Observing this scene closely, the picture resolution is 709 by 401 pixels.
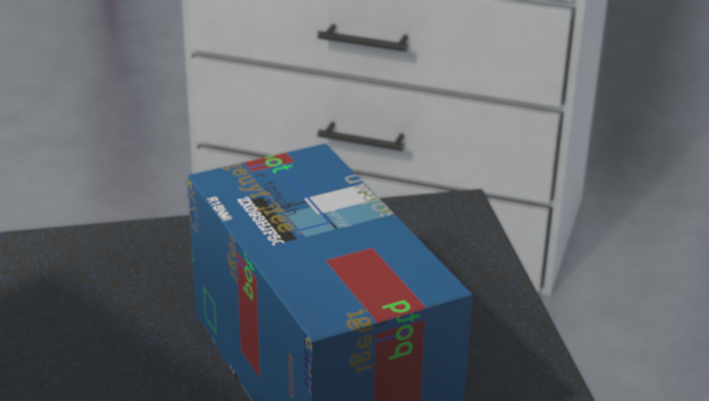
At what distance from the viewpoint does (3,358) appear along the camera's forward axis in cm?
56.5

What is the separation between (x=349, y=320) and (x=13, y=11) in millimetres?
2210

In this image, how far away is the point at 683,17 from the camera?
255.2cm

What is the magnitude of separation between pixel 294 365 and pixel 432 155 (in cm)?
120.5

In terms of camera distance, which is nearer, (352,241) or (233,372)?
(352,241)

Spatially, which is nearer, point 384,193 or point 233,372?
point 233,372

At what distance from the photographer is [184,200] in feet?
6.346

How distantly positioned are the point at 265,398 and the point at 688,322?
4.167 ft

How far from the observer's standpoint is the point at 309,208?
531 mm

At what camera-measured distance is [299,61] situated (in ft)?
5.452

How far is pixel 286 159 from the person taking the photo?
22.25 inches

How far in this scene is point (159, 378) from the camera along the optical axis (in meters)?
0.555

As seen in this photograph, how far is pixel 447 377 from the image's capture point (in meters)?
0.498

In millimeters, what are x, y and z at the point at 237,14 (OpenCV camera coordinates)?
(-152, -242, 1655)

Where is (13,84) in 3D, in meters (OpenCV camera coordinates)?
(-0.605, -0.206, 2.255)

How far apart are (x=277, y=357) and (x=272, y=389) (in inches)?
0.90

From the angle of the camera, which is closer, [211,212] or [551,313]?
[211,212]
